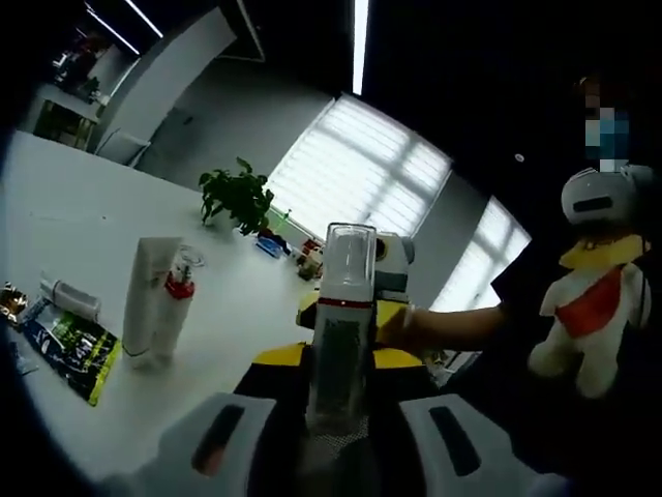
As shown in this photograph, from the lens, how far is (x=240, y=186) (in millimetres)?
836

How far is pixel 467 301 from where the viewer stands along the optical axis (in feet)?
7.671

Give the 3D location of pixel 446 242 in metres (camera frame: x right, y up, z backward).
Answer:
(1.307, 0.070, -2.343)

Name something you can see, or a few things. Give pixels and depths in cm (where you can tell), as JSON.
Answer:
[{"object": "white tube", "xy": [142, 294]}, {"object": "potted plant", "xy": [238, 195], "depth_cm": 83.3}, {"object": "white bottle", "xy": [341, 347], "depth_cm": 10.2}, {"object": "white table", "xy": [82, 207]}, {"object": "plush toy", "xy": [590, 311]}, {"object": "red-collared pump bottle", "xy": [175, 311], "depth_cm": 19.8}]

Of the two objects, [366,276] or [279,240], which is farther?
[279,240]

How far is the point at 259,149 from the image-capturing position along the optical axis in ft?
7.915

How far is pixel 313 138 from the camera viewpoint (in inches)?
96.34

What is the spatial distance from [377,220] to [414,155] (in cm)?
95.1

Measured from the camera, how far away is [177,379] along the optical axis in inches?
7.73

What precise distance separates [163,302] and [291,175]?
2484mm

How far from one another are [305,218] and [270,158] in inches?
34.58

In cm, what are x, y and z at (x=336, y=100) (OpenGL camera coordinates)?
(1.8, 196.9, -243.9)

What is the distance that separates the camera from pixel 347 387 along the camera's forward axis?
0.096 meters

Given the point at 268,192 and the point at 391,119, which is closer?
the point at 268,192

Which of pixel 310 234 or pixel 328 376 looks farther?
pixel 310 234

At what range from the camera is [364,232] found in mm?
119

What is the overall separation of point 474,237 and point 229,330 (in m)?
2.764

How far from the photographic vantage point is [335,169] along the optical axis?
2443mm
